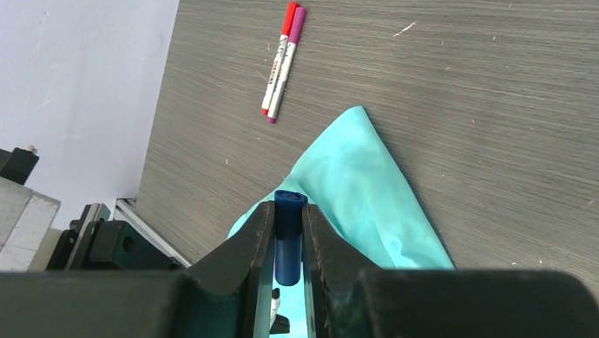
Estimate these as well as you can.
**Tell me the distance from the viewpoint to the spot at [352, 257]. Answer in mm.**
89 mm

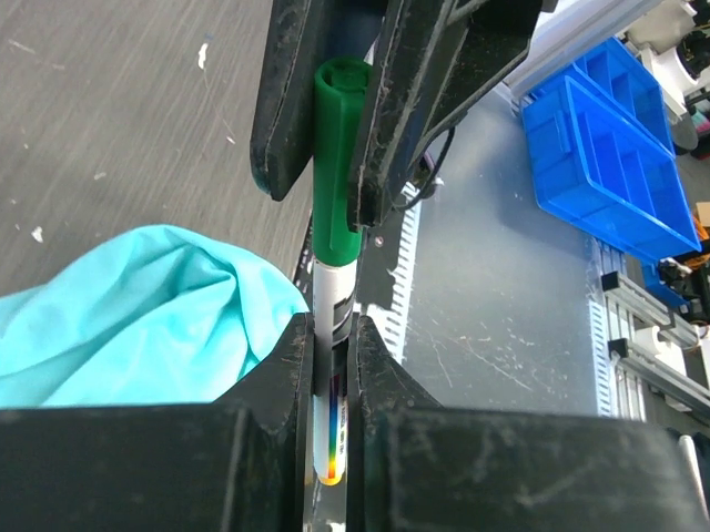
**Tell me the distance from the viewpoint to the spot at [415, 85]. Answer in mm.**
75 mm

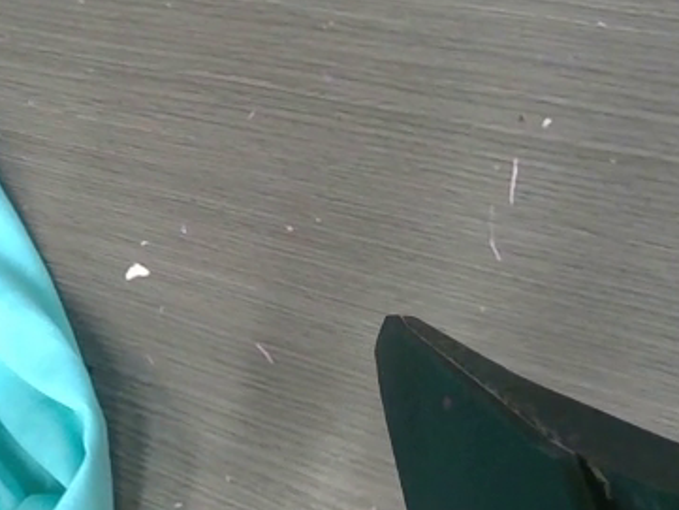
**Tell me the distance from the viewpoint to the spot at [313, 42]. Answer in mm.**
340 mm

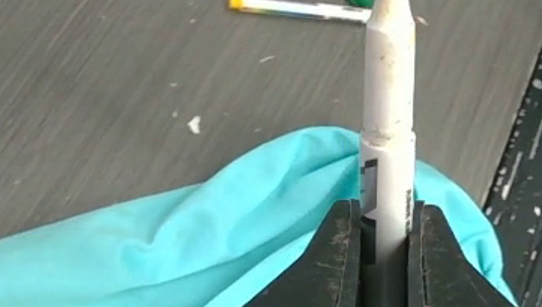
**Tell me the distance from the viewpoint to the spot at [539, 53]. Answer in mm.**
485 mm

